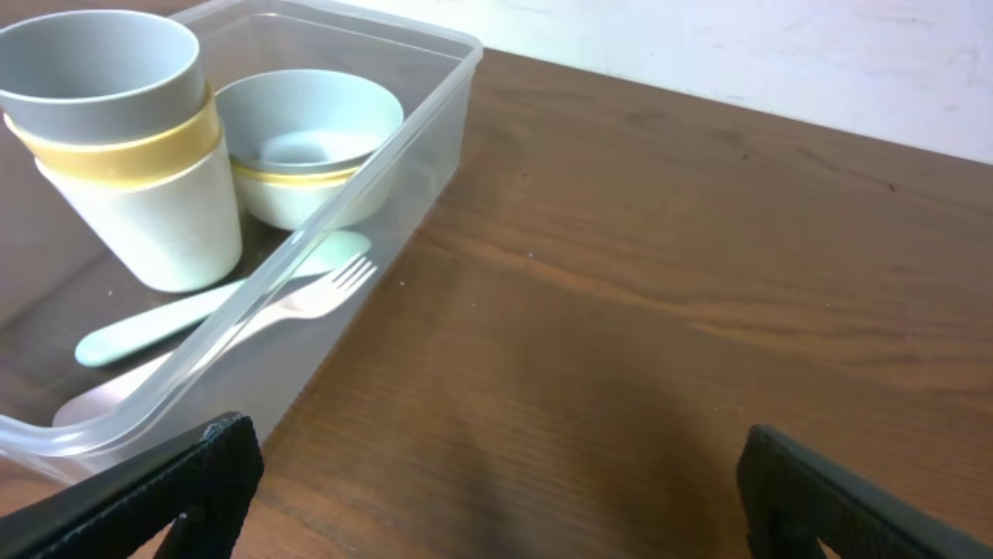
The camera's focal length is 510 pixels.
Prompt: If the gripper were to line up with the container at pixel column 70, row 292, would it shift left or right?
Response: Left

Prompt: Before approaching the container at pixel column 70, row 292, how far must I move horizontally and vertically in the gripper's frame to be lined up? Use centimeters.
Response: Left: 24 centimeters, down: 5 centimeters

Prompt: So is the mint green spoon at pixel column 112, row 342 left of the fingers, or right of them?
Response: Left

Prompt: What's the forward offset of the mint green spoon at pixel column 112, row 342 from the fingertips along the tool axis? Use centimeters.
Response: 14 centimeters

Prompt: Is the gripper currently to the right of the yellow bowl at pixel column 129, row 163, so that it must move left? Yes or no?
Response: Yes

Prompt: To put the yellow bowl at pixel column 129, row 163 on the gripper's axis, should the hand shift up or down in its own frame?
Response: Up

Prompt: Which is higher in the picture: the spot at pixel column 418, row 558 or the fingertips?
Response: The fingertips

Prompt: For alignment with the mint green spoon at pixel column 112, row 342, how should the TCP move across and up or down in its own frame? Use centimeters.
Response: Left: 19 centimeters, down: 6 centimeters

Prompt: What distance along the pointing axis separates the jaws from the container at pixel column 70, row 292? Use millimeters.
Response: 178 millimeters

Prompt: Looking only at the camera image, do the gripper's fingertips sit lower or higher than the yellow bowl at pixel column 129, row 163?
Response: Lower

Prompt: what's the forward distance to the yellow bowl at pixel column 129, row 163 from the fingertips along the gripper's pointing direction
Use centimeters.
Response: 13 centimeters

